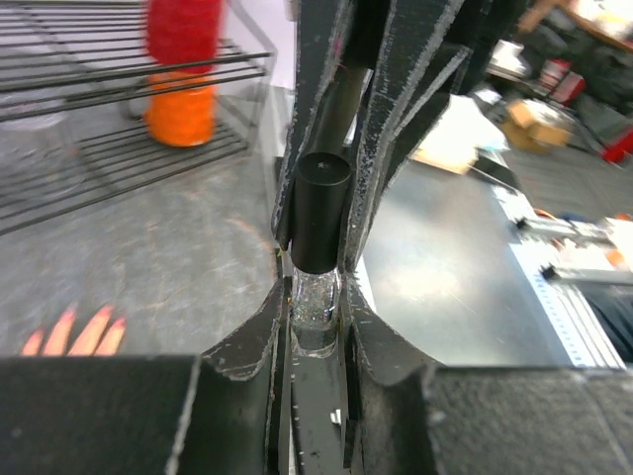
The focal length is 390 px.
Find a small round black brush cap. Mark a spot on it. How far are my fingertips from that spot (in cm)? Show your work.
Where the fingertips would meet: pixel (317, 287), depth ≈ 14.9 cm
Small round black brush cap: pixel (321, 175), depth ≈ 10.0 cm
Ahead = object depth − fingertip depth = 10.0 − 14.9 = -4.9 cm
Right of the fingertips ≈ 0.2 cm
Down from the fingertips ≈ -3.5 cm
Straight-line distance = √(ahead² + right² + down²) = √((-4.9)² + 0.2² + (-3.5)²) = 6.0 cm
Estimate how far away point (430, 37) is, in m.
0.087
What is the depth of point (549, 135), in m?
2.827
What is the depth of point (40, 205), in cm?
42.8
